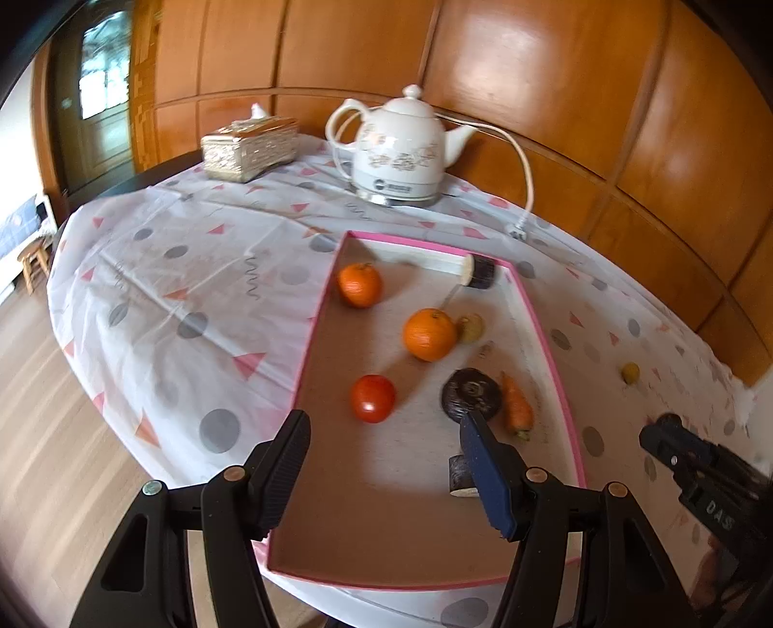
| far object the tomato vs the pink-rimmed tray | The tomato. |
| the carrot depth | 188 mm. |
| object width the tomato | 28 mm. |
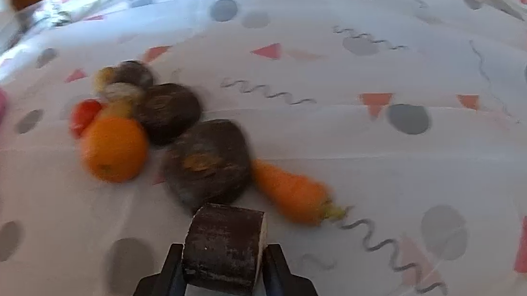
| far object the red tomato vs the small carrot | The red tomato. |
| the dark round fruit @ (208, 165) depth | 138 mm. |
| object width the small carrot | 21 mm. |
